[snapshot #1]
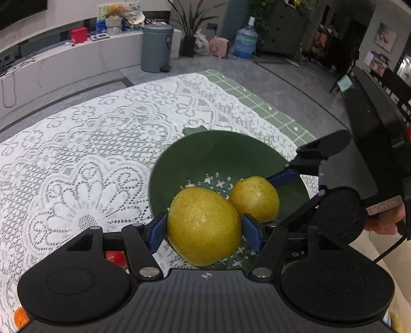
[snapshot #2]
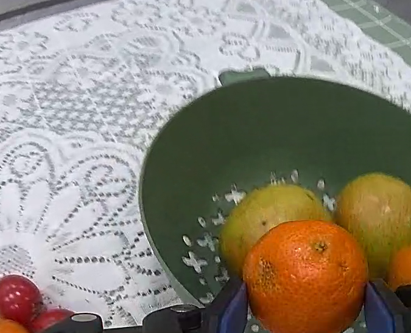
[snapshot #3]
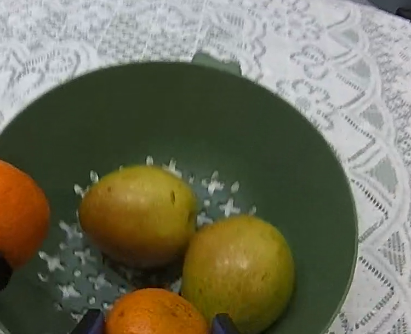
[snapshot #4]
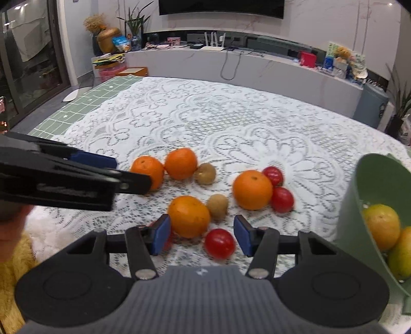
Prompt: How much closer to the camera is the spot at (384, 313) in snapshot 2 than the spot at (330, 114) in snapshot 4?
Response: 310 mm

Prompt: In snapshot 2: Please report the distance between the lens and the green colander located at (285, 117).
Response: 310 mm

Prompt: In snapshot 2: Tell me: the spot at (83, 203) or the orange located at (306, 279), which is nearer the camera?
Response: the orange located at (306, 279)

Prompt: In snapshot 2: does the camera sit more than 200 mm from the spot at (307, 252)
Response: no

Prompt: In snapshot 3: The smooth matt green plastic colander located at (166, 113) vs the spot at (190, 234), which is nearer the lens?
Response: the spot at (190, 234)

